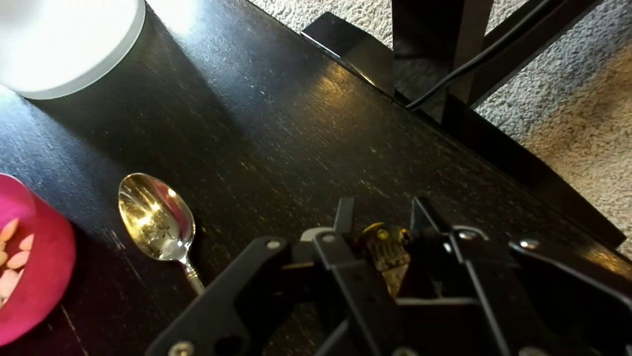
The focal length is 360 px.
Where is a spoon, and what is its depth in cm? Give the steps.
Position in the image: (156, 215)
Edge pixels: (126, 176), (197, 275)
Size in the image = √((197 − 126)² + (275 − 176)²) = 122 px
True size ≈ 8.4 cm
Distance = focal length × true size / size in the image = 360 × 8.4 / 122 = 24.8 cm
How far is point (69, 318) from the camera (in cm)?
24.5
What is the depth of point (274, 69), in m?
0.30
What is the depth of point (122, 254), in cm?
25.6
